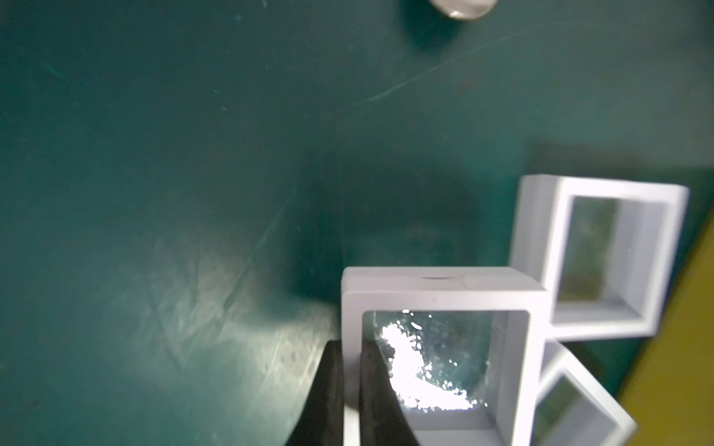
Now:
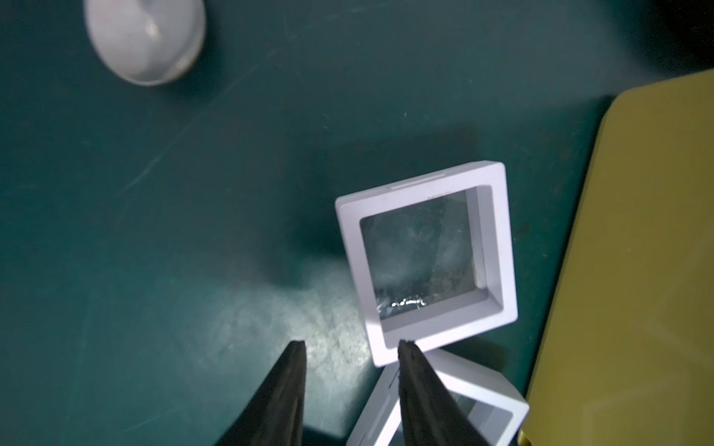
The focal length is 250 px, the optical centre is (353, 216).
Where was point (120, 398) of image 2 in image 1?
[283, 307]
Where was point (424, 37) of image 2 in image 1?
[636, 74]
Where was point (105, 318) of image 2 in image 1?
[307, 220]
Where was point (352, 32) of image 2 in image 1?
[590, 49]
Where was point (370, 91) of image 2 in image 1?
[586, 101]
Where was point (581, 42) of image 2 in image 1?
out of view
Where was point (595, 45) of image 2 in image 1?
out of view
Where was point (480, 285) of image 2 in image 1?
[625, 299]
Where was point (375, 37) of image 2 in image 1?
[605, 60]
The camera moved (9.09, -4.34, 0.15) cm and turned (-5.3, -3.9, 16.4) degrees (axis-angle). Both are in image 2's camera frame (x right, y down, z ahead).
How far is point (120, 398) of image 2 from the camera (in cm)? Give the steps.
Match in image 1: (283, 307)
Lens distortion: small, but non-square pixels can throw off triangulation
Estimated depth ~ 11.1 cm
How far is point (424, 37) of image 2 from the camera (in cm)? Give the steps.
Match in image 1: (636, 74)
Lens distortion: small, but non-square pixels can throw off triangulation
Estimated depth ~ 10.2 cm
